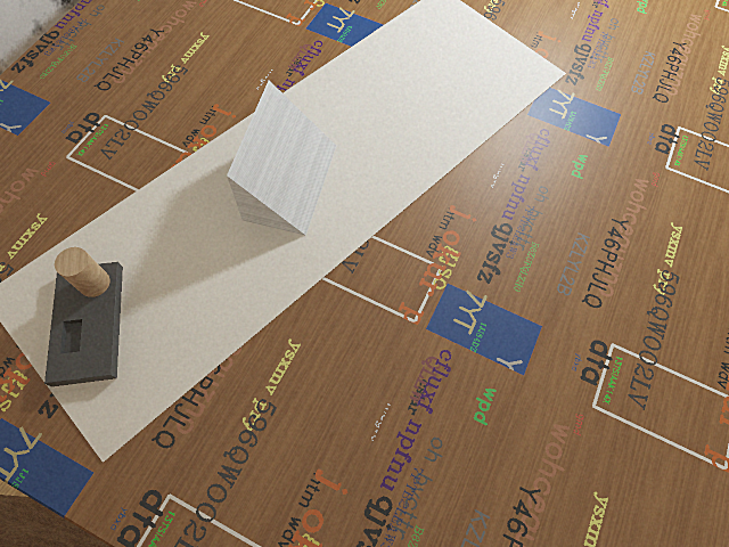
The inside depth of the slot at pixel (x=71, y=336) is 0.7 centimetres.
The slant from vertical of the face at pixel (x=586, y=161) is 90°.
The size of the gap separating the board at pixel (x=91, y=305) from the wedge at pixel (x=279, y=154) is 12.3 centimetres.
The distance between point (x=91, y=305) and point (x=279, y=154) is 22.5 centimetres.
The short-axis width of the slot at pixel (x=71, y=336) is 1.7 centimetres.
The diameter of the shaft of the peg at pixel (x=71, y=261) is 2.8 centimetres.
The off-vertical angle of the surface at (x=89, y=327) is 90°.
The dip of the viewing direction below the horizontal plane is 65°.
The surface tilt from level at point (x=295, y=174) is 49°.
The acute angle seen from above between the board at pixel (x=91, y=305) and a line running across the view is 82°.
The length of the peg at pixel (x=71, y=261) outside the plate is 4.6 centimetres.
